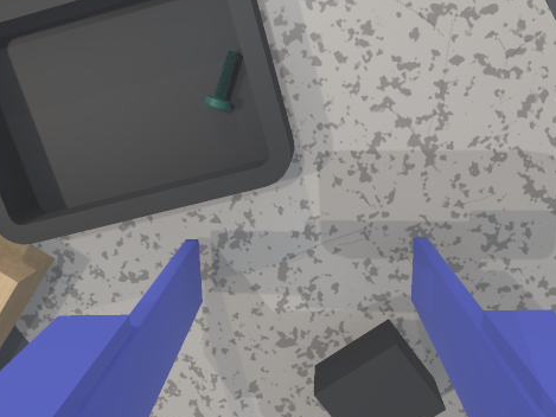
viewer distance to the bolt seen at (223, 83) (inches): 5.3
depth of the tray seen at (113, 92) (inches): 5.7
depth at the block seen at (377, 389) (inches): 5.9
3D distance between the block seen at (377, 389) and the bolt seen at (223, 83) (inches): 4.4
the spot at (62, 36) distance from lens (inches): 5.6
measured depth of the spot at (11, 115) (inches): 6.0
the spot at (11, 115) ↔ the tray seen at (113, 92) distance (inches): 1.4
